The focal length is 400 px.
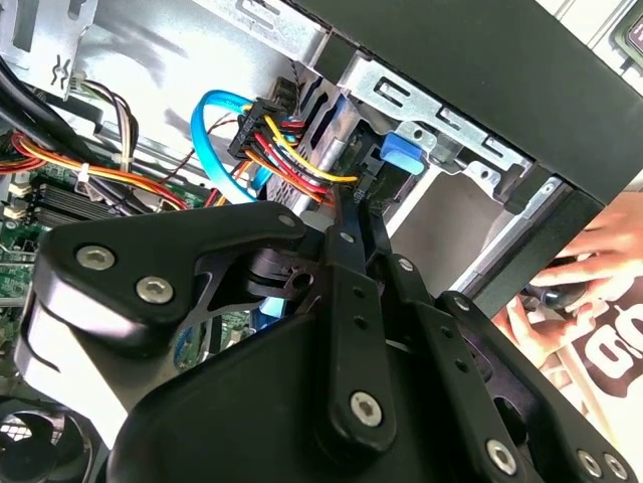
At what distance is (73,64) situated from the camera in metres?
0.205

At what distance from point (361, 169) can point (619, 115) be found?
0.092m

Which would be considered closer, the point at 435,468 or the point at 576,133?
the point at 435,468

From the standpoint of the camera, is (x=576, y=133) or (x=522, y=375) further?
(x=576, y=133)

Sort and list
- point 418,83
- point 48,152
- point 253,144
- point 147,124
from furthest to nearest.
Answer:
point 147,124 > point 48,152 > point 253,144 > point 418,83

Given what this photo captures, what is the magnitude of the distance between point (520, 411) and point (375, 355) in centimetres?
4.3

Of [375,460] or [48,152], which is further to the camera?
[48,152]

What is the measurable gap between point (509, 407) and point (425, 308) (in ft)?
0.103

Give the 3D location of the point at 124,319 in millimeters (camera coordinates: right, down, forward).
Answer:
(-32, 13, 64)

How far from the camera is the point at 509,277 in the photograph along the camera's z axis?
0.174 meters

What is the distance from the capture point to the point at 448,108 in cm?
13.1

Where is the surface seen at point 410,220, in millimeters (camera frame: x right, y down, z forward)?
(62, -13, 273)

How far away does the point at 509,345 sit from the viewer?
0.349ft

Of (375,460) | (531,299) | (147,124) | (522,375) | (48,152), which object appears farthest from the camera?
(531,299)

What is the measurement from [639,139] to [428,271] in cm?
11.0

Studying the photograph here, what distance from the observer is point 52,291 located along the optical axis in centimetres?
6.5

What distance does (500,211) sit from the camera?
0.177 meters

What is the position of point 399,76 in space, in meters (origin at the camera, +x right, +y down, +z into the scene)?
(0.025, -0.051, 0.124)

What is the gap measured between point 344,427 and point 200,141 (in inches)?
4.50

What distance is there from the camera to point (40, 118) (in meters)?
0.176

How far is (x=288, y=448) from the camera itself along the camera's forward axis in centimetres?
6.0

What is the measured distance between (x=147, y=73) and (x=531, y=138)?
9.56 inches

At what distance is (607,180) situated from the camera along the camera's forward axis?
15.2 cm
